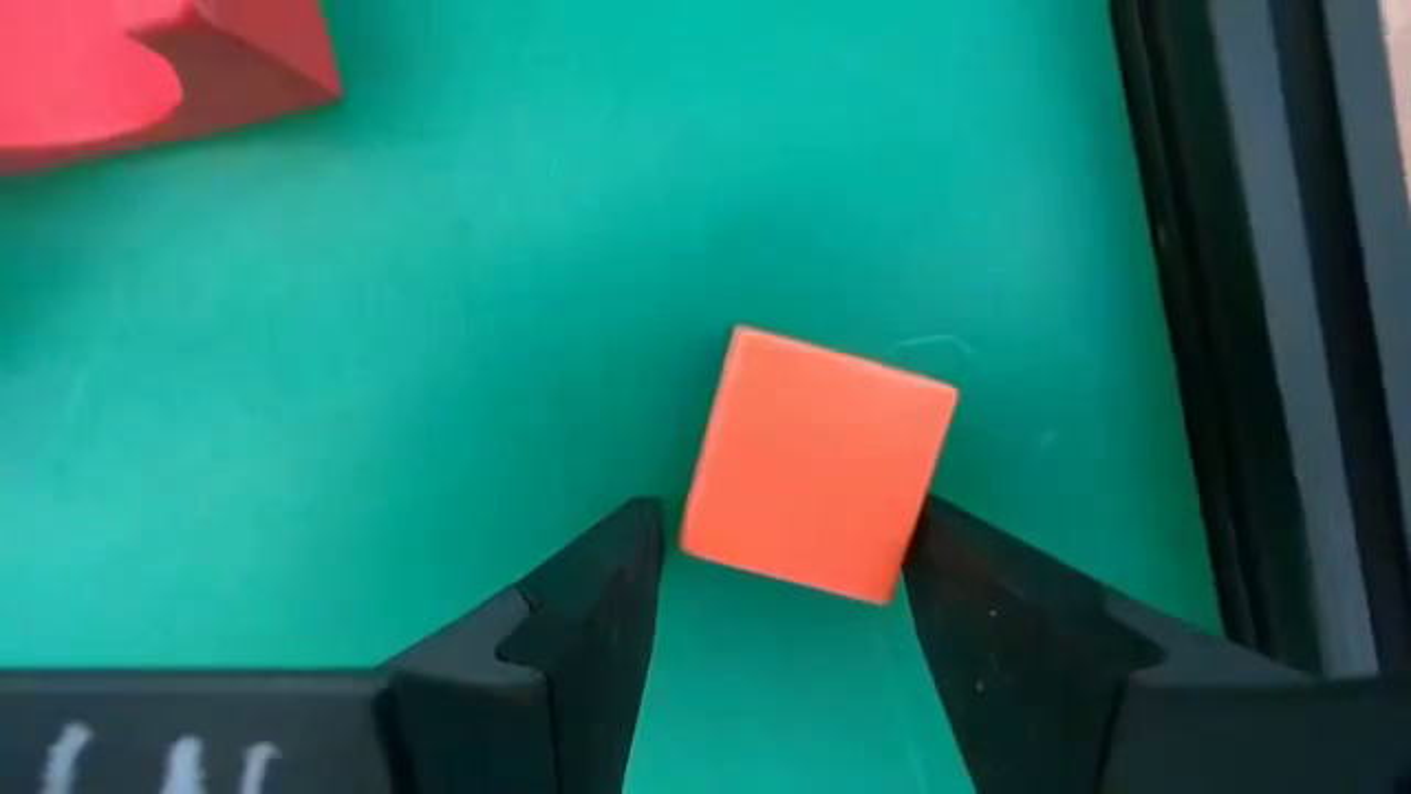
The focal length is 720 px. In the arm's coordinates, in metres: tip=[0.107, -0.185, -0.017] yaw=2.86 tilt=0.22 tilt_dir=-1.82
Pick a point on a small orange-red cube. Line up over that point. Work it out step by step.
Small orange-red cube: at (821, 459)
Where the gripper would land: (777, 523)
Error right in the image ≈ 0.004 m
Error up in the image ≈ 0.014 m
Image right, in the arm's axes = (cos(yaw), sin(yaw)) = (cos(2.86), sin(2.86)) = (-0.961, 0.278)
Image up, in the arm's axes = (-sin(yaw), cos(yaw)) = (-0.278, -0.961)
Move = error right · image right + error up · image up = 0.004 · (-0.961, 0.278) + 0.014 · (-0.278, -0.961) = (-0.008, -0.012) m
Goal = tip + move = (0.107, -0.185) + (-0.008, -0.012) = (0.099, -0.197) m
Length of the move = √((-0.008)² + (-0.012)²) = 0.014 m
Lined up to begin with (within 0.02 m)? 0.014 < 0.02, so yes
